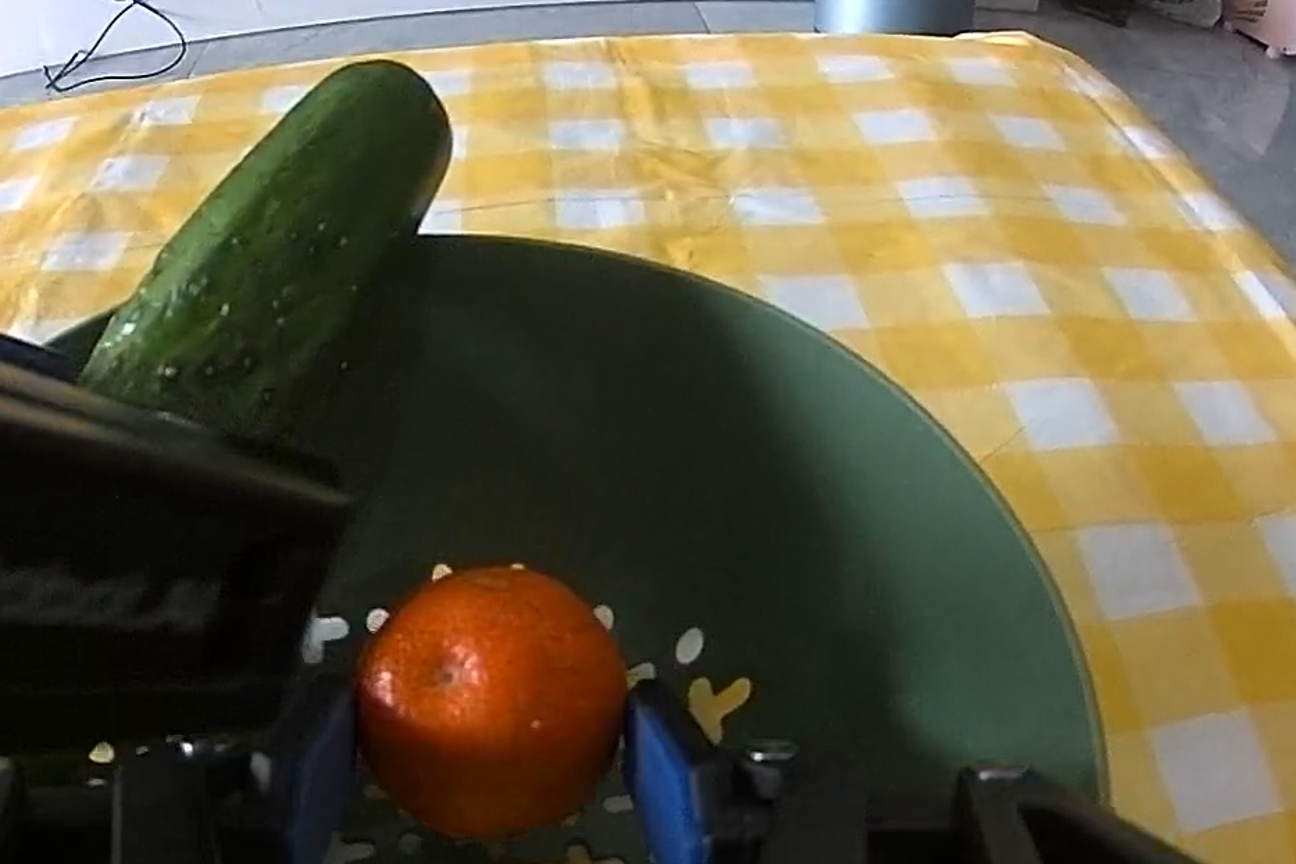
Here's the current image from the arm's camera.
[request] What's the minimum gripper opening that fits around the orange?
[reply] 36 mm
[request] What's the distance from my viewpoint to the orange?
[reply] 129 mm
